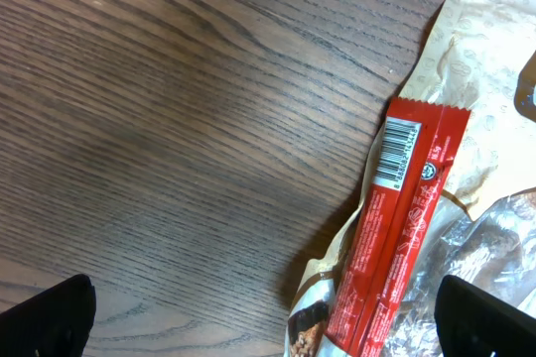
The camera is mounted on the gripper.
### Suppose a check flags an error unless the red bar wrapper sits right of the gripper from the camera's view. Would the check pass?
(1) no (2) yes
(2) yes

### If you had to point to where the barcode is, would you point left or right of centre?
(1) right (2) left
(1) right

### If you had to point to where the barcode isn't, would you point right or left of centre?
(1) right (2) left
(2) left

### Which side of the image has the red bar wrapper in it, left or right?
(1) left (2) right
(2) right

